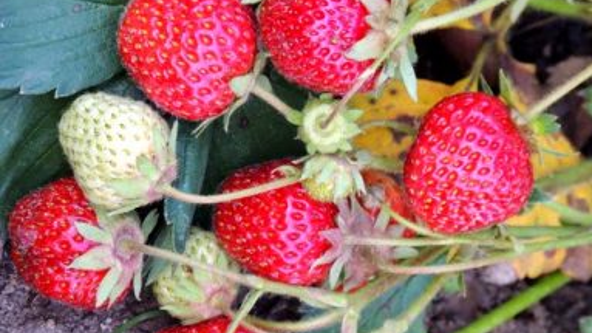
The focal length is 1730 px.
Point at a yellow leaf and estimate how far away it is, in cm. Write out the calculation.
Location: (547, 217)
Opposite edges: (558, 268), (560, 133)
Size in the image = sqrt((560 - 558)**2 + (268 - 133)**2) = 135 px
True size ~ 3.5 cm
Distance = focal length * true size / size in the image = 1730 * 3.5 / 135 = 44.9 cm
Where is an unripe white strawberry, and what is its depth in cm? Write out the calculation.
Location: (118, 151)
Opposite edges: (74, 101), (158, 199)
Size in the image = sqrt((158 - 74)**2 + (199 - 101)**2) = 129 px
True size ~ 2.6 cm
Distance = focal length * true size / size in the image = 1730 * 2.6 / 129 = 34.9 cm
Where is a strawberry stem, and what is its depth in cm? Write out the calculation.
Location: (249, 279)
Opposite edges: (124, 245), (347, 304)
Size in the image = sqrt((347 - 124)**2 + (304 - 245)**2) = 231 px
True size ~ 4.6 cm
Distance = focal length * true size / size in the image = 1730 * 4.6 / 231 = 34.5 cm
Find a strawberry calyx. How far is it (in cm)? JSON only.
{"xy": [387, 33], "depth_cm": 34.6}
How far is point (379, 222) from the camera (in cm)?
36.5
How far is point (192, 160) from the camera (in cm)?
37.2
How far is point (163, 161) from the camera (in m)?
0.345
